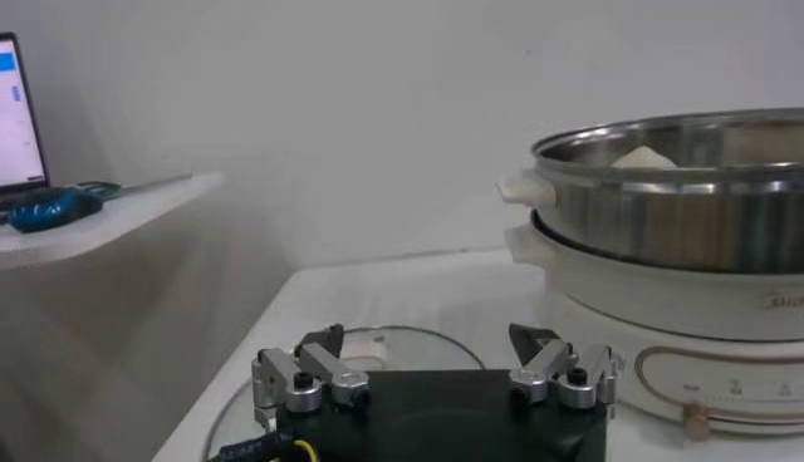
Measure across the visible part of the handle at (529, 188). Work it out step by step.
True size ≈ 5.3 cm
Endpoints: (498, 188), (554, 188)
Apparent size = 554 - 498 = 56 px
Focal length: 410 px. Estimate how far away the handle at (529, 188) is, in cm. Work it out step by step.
Depth = focal length * true size / apparent size = 410 * 5.3 / 56 = 38.8 cm
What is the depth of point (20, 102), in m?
0.646
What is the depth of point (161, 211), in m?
0.489
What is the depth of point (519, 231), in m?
0.435
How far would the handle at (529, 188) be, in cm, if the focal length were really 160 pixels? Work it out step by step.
Depth = focal length * true size / apparent size = 160 * 5.3 / 56 = 15.1 cm
